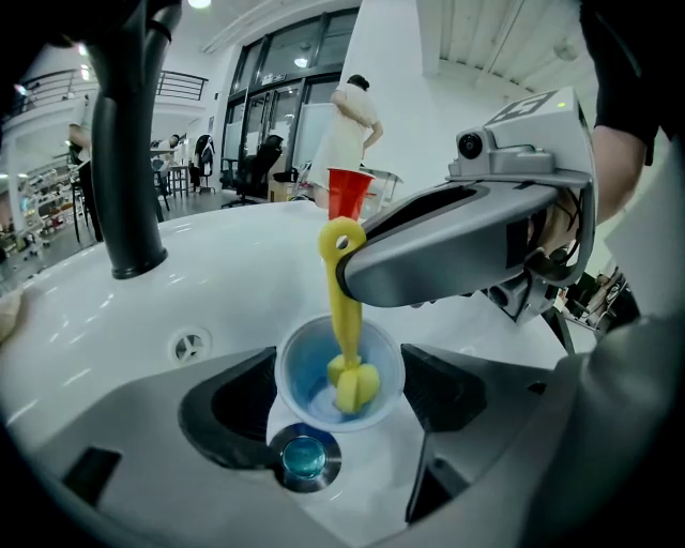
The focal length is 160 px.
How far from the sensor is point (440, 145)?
154.3cm

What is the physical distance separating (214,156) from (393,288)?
18.226ft

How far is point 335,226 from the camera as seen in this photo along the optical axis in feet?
0.22

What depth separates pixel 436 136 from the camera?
1.51m

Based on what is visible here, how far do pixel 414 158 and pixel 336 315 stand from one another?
95.82 inches

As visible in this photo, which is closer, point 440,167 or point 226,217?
point 226,217

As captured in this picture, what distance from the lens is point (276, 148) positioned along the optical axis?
69.25 inches

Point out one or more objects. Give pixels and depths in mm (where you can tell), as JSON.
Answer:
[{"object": "faucet", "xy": [126, 150]}, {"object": "red cup", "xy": [348, 193], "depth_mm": 215}]

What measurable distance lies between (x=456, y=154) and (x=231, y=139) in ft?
16.49

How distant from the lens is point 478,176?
0.233ft

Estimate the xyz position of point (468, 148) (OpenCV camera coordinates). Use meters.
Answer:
(0.080, -0.077, 0.070)

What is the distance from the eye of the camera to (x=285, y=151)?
8.845 feet

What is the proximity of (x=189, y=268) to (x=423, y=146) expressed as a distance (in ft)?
8.26

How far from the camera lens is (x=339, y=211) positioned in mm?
230

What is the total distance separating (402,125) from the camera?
1611 millimetres

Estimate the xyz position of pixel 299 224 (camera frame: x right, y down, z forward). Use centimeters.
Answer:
(-5.6, -6.4, 21.4)

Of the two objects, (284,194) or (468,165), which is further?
(284,194)

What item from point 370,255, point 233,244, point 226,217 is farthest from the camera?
point 226,217
